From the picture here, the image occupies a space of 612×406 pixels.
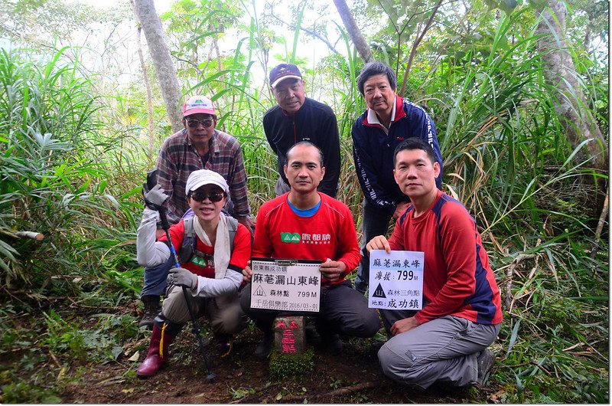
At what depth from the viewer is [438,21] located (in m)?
3.73

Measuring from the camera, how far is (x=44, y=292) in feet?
9.20

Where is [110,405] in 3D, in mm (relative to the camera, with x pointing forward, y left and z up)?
(1788, 906, -938)

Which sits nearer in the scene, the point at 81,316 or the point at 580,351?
the point at 580,351

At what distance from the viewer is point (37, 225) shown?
2.73 meters

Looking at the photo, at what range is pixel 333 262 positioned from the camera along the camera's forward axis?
2111 millimetres

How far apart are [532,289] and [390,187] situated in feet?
4.20

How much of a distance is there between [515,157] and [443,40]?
1.51m

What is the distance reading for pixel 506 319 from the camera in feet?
8.45

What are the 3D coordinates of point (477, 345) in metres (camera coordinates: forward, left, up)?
(1.91, -0.85, -0.70)

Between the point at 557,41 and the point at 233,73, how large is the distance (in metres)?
3.05

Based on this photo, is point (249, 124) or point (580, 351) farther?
point (249, 124)

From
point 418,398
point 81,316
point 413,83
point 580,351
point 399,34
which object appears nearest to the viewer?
point 418,398

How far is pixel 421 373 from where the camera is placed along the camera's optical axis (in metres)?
1.83

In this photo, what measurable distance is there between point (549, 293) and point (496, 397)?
120cm

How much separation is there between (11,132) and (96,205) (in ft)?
2.71

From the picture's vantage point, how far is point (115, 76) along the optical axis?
5.24 meters

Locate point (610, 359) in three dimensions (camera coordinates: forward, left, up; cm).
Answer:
(204, -160, -83)

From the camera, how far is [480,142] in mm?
3520

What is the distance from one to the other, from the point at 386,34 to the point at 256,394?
369cm

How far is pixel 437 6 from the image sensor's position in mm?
3174

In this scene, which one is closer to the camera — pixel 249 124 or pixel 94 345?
pixel 94 345

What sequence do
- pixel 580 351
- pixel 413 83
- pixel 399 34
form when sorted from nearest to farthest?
pixel 580 351 → pixel 399 34 → pixel 413 83
